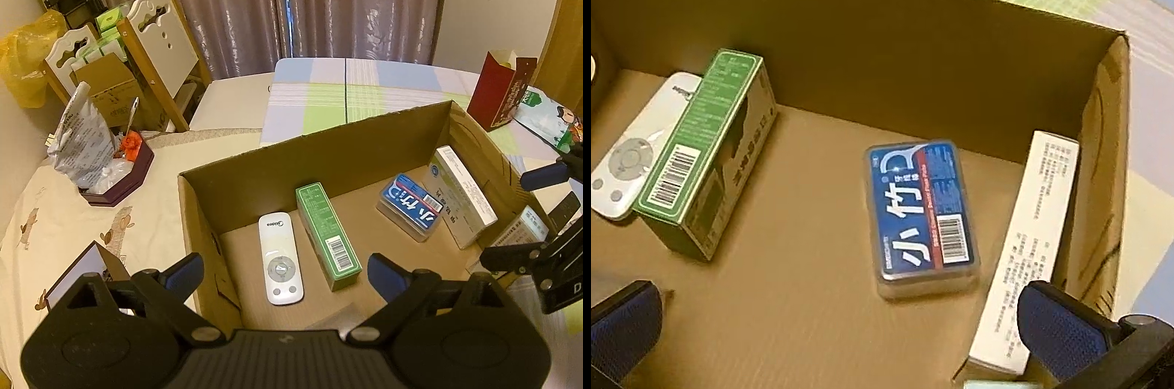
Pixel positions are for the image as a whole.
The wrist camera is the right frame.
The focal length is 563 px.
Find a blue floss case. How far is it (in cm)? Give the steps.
Position in the image: (923, 218)
Endpoints: (911, 141), (929, 294)
Span in pixels = √((929 − 911)² + (294 − 141)²) = 154 px
Real span ≈ 8.7 cm
Distance from the camera = focal length × real span ÷ span in pixels = 563 × 8.7 ÷ 154 = 31.8 cm
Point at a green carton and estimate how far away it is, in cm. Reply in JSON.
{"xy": [702, 143], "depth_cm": 30.3}
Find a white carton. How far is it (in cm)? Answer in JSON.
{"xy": [1032, 248], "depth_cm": 23.9}
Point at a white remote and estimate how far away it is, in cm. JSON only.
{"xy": [627, 169], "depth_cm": 34.5}
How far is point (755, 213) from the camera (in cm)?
34.0
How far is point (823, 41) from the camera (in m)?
0.31
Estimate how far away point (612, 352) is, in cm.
9.8
